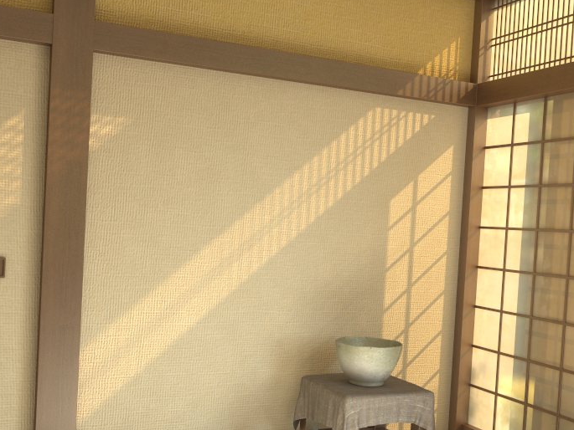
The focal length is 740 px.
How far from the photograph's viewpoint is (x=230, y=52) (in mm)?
3968

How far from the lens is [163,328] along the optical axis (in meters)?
3.91

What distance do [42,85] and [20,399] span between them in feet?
5.02

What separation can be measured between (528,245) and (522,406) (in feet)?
3.04

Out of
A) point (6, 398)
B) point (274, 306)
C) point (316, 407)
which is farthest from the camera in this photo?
point (274, 306)

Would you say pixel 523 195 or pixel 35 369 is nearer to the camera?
pixel 35 369

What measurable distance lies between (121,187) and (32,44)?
80cm

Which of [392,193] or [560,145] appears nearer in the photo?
[560,145]

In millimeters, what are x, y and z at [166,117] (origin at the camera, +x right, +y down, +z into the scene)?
(-625, -504, 3904)

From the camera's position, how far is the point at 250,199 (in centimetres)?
410

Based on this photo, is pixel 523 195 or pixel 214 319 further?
pixel 523 195

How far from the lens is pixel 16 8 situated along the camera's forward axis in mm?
3545

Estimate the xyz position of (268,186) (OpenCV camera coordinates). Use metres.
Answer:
(-0.10, -0.15, 4.14)

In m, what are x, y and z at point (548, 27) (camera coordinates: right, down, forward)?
(1.48, -1.06, 4.21)

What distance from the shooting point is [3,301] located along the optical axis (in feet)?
11.8

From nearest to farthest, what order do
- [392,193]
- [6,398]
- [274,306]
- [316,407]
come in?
[6,398] < [316,407] < [274,306] < [392,193]

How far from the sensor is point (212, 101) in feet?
13.1

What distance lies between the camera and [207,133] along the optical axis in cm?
399

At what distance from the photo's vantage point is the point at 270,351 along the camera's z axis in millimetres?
4155

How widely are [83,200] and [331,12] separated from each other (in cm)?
176

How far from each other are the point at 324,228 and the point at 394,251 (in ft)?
1.62

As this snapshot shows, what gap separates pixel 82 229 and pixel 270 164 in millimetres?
1083

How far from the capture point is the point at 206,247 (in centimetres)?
400
